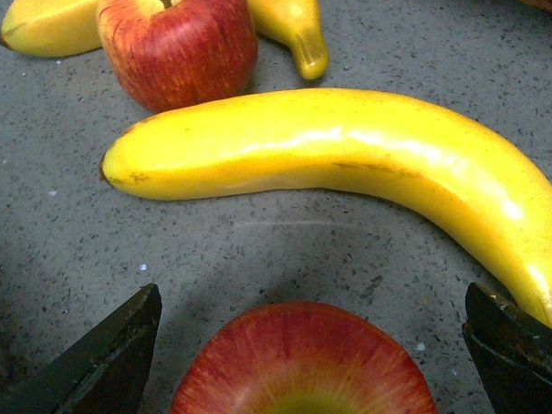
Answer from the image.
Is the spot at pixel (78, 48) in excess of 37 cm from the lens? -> No.
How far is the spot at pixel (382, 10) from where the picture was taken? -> 22.0 cm.
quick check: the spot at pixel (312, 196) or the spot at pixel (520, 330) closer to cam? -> The spot at pixel (520, 330).
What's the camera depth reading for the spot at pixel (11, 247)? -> 17.0 cm.
